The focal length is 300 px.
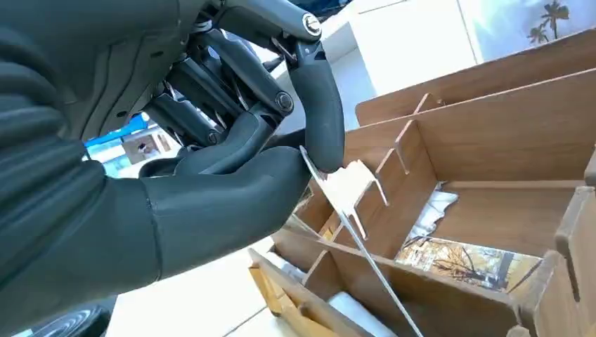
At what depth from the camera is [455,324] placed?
10.5 centimetres

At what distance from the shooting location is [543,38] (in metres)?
0.561

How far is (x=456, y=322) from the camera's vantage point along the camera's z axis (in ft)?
0.341

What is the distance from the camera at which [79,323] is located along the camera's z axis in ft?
3.448

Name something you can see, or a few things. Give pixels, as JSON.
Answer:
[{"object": "card", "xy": [347, 222]}]
